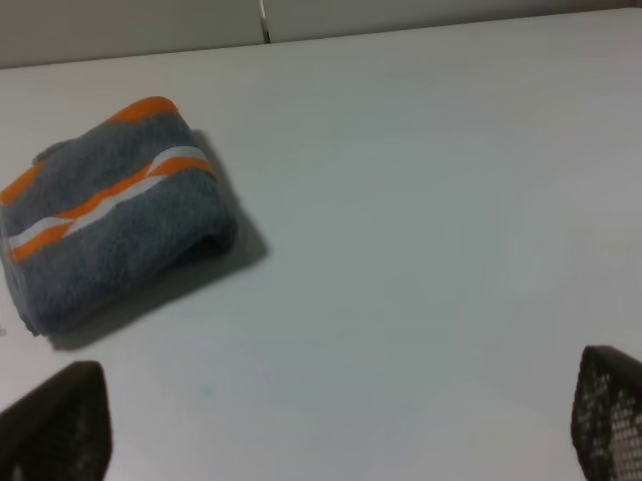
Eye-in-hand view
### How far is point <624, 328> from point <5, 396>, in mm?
They're about 418 mm apart.

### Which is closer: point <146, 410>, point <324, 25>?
That's point <146, 410>.

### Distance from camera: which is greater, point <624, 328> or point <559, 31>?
I think point <559, 31>.

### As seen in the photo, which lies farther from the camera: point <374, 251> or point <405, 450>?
It would be point <374, 251>.

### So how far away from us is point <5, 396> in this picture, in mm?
It's roughly 419 mm from the lens.

